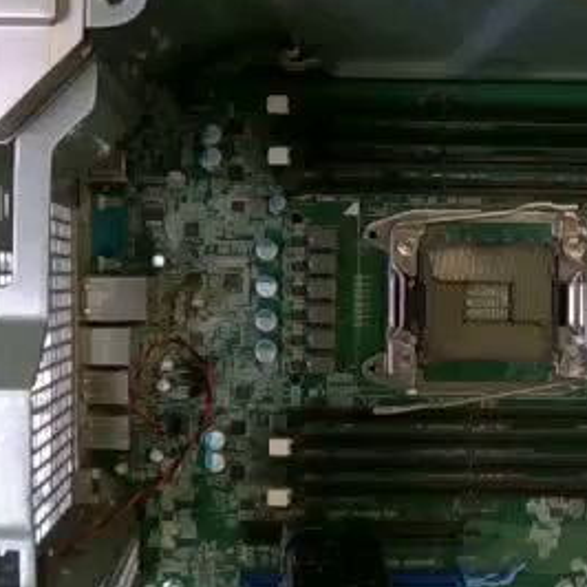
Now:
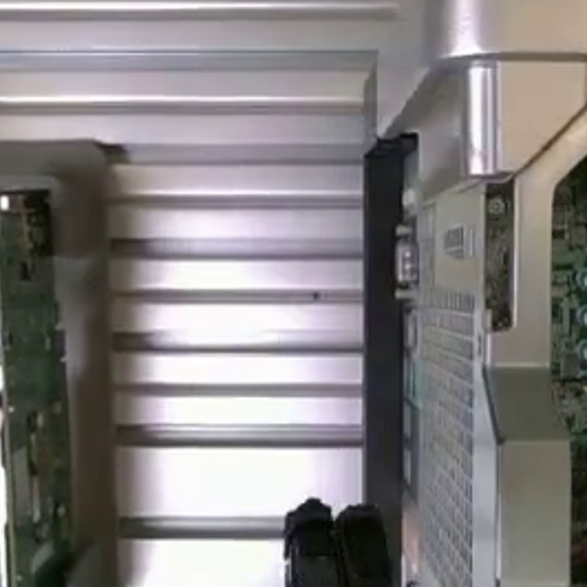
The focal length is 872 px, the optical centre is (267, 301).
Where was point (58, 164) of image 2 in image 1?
out of view
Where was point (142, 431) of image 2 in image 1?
out of view
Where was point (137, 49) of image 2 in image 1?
out of view
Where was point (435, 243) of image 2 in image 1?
hidden
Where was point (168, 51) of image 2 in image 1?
out of view
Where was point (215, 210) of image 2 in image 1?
out of view
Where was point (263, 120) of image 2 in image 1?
out of view
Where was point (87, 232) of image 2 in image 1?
out of view
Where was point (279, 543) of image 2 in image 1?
out of view
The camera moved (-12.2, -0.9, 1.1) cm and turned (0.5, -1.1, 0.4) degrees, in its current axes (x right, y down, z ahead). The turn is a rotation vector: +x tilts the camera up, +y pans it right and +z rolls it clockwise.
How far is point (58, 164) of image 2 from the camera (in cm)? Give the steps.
Match in image 1: out of view, so can't triangulate
Depth ≈ 36.1 cm
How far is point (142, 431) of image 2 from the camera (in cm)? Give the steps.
Match in image 1: out of view, so can't triangulate
Depth ≈ 37.0 cm
